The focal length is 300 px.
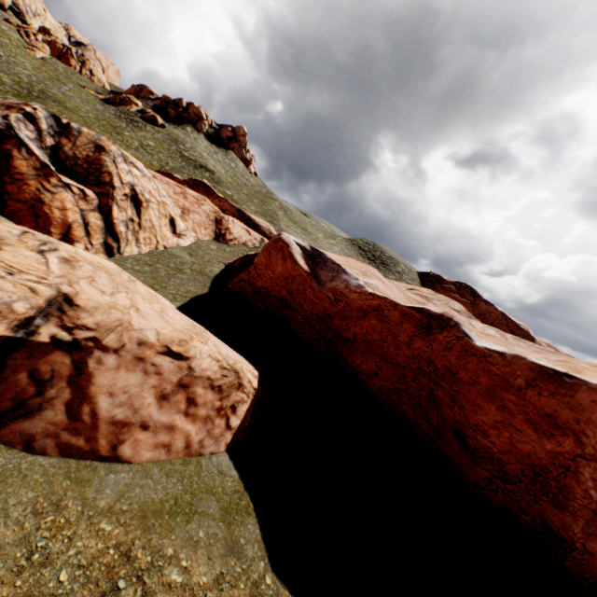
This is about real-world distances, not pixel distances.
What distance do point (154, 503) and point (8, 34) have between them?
7473 centimetres

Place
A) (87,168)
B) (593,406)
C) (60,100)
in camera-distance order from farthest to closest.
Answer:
(60,100) → (87,168) → (593,406)

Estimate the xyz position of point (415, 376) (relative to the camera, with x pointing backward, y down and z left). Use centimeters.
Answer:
(-1520, 397, -596)

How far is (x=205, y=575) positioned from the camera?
7.44m

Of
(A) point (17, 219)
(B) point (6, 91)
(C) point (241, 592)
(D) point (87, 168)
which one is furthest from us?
(B) point (6, 91)

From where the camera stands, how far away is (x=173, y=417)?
9961 mm

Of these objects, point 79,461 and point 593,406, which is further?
point 593,406

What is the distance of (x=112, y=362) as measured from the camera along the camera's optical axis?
31.0 ft

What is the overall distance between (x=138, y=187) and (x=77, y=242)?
6083mm

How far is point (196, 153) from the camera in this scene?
55000 millimetres

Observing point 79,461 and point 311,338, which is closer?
point 79,461

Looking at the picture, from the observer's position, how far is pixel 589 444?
10719mm

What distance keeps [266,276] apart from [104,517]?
47.2 feet

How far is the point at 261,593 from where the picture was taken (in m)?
7.62

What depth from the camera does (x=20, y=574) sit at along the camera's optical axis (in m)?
6.12

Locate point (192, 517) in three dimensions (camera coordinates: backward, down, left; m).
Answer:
(-8.40, 6.15, 2.98)

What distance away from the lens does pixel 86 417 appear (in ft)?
28.5

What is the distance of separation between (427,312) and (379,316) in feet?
7.81

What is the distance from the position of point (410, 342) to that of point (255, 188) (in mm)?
53915

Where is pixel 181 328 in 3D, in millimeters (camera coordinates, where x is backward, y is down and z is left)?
(-11891, 1208, 4663)

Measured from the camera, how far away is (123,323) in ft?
33.2

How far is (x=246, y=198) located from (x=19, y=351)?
46042 millimetres

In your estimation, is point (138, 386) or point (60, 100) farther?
point (60, 100)
